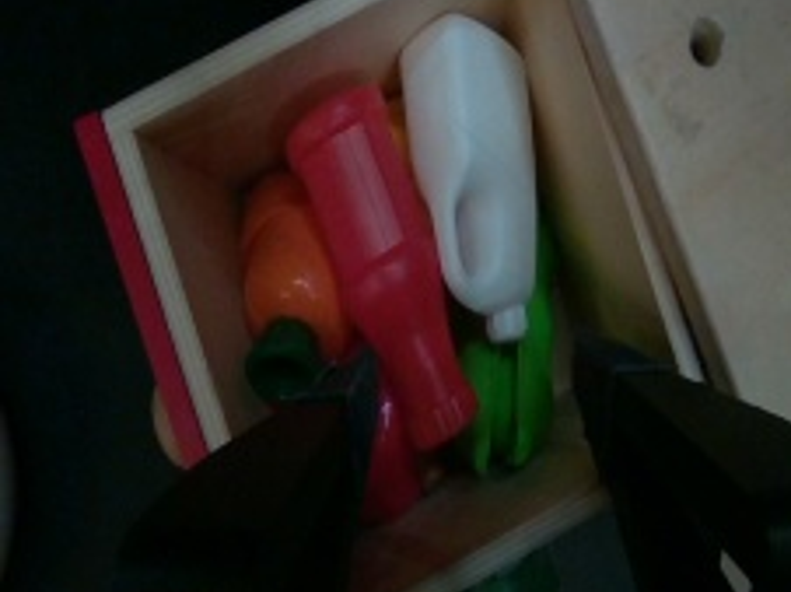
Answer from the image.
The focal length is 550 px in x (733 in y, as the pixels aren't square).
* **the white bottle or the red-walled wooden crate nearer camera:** red-walled wooden crate
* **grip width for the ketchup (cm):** 2.7
